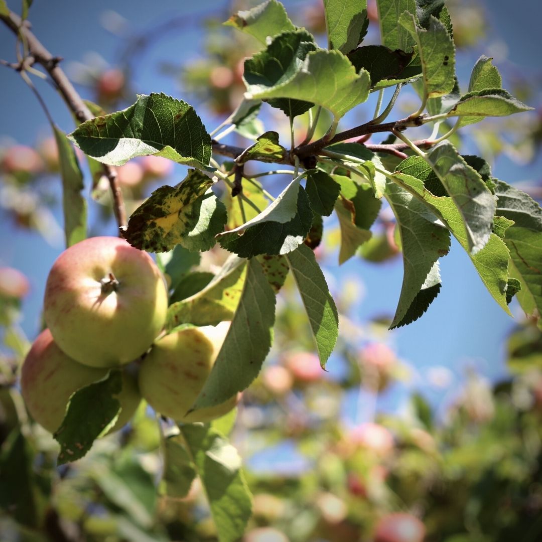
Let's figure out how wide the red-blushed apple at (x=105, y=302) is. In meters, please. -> 0.070 m
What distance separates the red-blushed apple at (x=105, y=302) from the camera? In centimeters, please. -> 46.2 cm
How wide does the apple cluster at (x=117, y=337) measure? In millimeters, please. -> 120 mm
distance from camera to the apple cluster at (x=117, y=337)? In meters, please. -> 0.464 m
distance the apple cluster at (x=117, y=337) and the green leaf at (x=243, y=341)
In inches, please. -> 2.6 in
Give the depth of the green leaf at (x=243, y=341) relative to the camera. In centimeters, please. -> 46.7 cm
